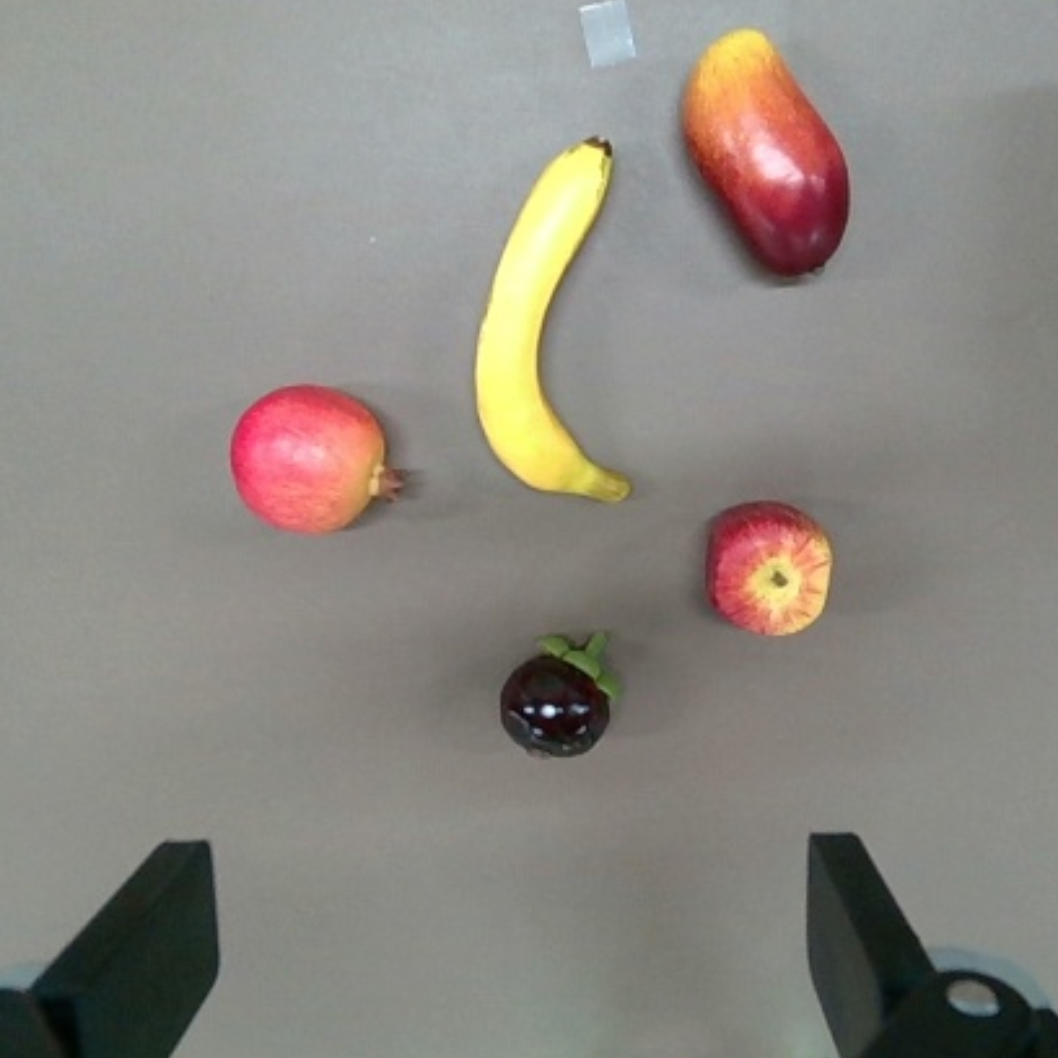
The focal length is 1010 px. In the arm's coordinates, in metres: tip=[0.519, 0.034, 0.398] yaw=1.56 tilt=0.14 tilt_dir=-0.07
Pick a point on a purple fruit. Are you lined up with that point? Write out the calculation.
Purple fruit: pixel (558, 701)
Where the gripper would land: (567, 433)
Error right in the image ~ -0.006 m
Error up in the image ~ -0.140 m
Image right, in the arm's axes = (cos(yaw), sin(yaw)) = (cos(1.56), sin(1.56)) = (0.011, 1.000)
Image up, in the arm's axes = (-sin(yaw), cos(yaw)) = (-1.000, 0.011)
Move = error right * image right + error up * image up = -0.006 * (0.011, 1.000) + (-0.140) * (-1.000, 0.011) = (0.140, -0.008) m
Goal = tip + move = (0.519, 0.034) + (0.140, -0.008) = (0.659, 0.026) m
Distance to move = sqrt(0.140**2 + (-0.008)**2) = 0.140 m
Lined up (within 0.02 m)? 0.140 >= 0.02, so no
